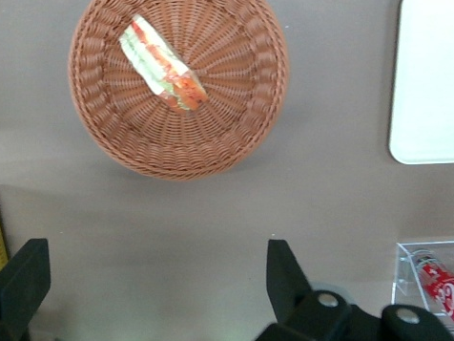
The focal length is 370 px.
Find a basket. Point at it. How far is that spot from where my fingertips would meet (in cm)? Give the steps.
Where the fingertips would meet: pixel (161, 245), depth ≈ 16.3 cm
Basket: pixel (110, 131), depth ≈ 52.6 cm
Ahead = object depth - fingertip depth = 52.6 - 16.3 = 36.3 cm
Right of the fingertips ≈ -9.9 cm
Down from the fingertips ≈ -4.5 cm
Straight-line distance = sqrt(ahead^2 + right^2 + down^2) = sqrt(36.3^2 + (-9.9)^2 + (-4.5)^2) = 37.9 cm
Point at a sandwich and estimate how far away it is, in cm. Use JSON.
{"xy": [163, 66], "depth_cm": 44.7}
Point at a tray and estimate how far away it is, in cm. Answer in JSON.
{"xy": [443, 83], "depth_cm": 54.2}
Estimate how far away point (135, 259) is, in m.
0.619
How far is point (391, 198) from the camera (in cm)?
58.6
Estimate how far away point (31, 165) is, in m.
0.584
